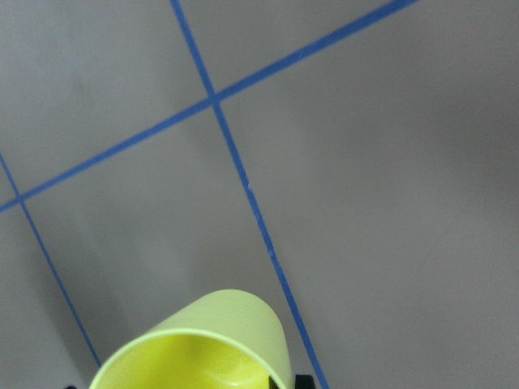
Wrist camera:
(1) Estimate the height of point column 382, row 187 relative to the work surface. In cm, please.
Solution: 0.0 cm
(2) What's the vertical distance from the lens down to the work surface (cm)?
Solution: 37.7 cm
